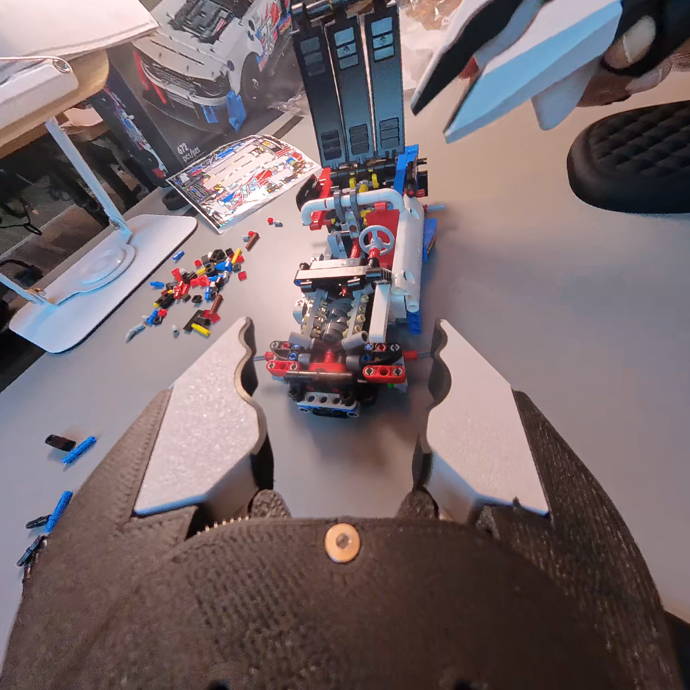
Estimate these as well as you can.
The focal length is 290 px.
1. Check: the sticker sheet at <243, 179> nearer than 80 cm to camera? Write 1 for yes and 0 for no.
1
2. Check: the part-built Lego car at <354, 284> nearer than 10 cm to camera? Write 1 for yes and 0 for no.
0
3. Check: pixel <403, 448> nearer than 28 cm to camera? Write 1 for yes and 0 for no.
1
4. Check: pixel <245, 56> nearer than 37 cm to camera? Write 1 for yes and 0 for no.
0
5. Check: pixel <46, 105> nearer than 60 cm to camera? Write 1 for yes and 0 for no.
1
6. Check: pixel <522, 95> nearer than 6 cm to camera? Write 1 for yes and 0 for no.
0
